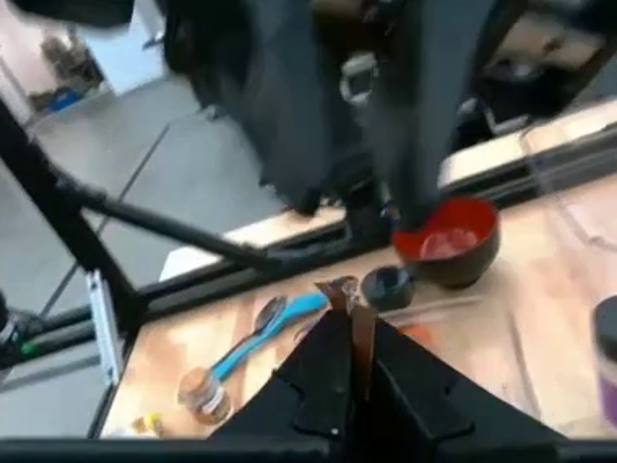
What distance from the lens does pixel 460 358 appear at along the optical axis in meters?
0.49

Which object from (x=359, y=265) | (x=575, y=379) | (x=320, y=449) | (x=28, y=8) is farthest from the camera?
(x=359, y=265)

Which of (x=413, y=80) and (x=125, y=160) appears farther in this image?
(x=125, y=160)

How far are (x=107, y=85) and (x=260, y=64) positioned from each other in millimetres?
5849

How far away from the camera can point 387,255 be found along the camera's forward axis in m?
0.67

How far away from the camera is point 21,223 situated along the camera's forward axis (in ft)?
12.88

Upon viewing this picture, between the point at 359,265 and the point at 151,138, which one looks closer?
the point at 359,265

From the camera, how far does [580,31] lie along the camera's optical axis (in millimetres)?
161

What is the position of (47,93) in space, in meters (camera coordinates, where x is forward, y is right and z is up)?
(5.119, -2.583, 1.366)

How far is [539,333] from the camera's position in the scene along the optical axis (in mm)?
483

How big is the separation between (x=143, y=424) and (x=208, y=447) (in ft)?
1.82

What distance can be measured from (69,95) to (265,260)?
5.28 meters

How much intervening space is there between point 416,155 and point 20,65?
578.8 centimetres

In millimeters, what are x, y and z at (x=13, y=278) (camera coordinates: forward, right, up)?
(3136, -1802, -288)

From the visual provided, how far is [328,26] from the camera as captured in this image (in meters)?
0.16

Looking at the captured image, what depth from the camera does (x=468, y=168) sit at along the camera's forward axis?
760 mm

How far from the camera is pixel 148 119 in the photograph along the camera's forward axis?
513.3 cm
